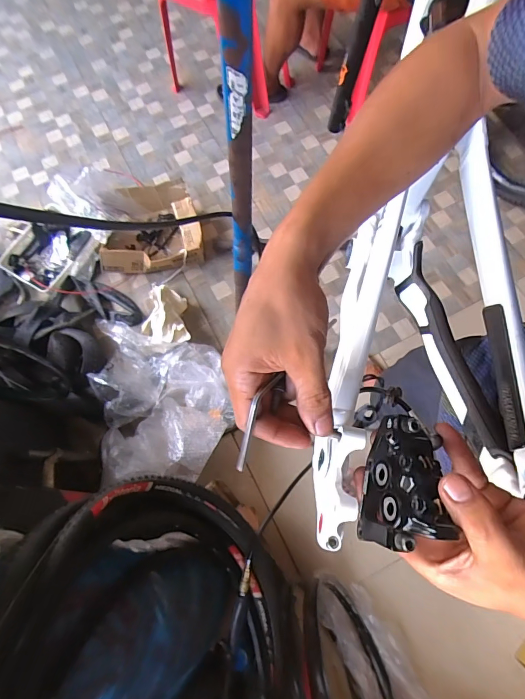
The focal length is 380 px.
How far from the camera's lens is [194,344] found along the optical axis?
1.325 metres

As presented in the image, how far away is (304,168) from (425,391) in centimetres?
129.7

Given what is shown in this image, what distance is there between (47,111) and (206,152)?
2.598 feet

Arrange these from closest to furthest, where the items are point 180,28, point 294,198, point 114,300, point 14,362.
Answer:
point 14,362 → point 114,300 → point 294,198 → point 180,28

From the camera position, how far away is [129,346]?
4.374 feet

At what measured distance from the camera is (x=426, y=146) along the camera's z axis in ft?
0.951

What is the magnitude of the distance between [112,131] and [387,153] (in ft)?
5.989

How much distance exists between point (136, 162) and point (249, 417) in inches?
68.22

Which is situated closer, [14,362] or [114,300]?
[14,362]

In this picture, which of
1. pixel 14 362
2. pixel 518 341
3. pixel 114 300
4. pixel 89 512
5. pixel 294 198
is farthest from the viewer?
pixel 294 198

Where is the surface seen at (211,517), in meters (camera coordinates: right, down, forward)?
(-0.112, 0.372, 0.838)

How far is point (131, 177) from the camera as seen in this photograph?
164.4 centimetres

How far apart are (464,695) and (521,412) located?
3.796ft

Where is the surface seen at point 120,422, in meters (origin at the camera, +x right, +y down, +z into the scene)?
(-0.453, 0.231, 1.206)

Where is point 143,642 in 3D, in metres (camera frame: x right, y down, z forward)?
(-0.213, 0.525, 0.679)

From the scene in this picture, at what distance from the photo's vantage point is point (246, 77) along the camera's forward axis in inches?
19.42

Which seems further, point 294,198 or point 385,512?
point 294,198

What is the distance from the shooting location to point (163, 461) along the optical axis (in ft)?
3.754

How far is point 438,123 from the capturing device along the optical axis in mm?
282

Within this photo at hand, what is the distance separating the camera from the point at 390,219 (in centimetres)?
38.1

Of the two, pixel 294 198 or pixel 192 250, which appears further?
pixel 294 198

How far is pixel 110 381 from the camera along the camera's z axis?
3.833 feet

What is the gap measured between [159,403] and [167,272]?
1.788 ft
